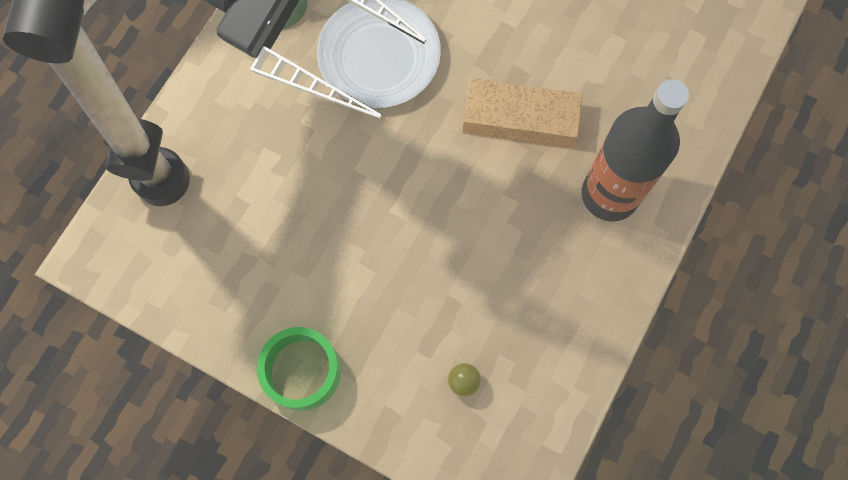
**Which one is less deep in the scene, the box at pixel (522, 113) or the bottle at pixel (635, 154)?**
bottle

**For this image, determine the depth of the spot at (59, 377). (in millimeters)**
1778

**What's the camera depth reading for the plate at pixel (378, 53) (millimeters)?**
1174

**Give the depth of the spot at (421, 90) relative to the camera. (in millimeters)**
1137

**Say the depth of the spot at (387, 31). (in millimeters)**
1183

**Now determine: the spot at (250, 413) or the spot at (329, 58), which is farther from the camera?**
spot at (250, 413)

